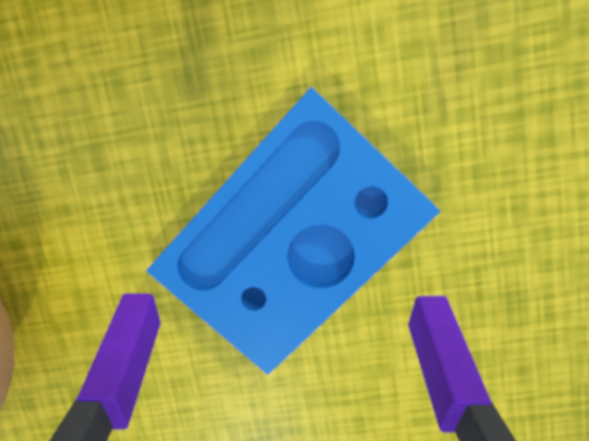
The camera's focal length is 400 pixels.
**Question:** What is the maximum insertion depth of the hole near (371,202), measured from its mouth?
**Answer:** 0.7 cm

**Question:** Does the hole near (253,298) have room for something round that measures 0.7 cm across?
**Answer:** Yes

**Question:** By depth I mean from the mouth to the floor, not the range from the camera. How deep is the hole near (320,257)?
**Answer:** 0.7 cm

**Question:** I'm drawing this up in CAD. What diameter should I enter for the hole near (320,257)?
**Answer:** 3.2 cm

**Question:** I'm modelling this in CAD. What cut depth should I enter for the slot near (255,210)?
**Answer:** 0.5 cm

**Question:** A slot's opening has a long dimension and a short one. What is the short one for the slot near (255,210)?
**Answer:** 2.4 cm

